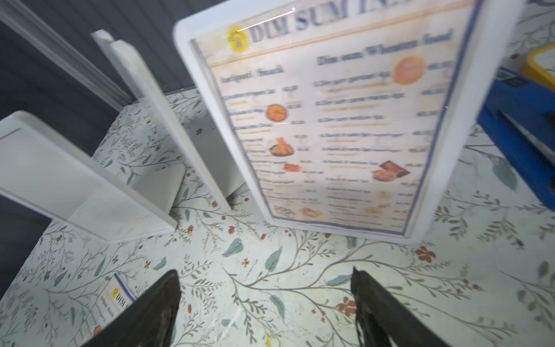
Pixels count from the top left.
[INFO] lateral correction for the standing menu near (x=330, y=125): Right.
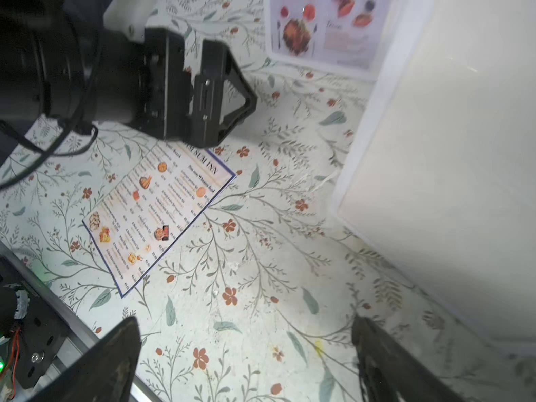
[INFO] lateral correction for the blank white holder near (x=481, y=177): Right.
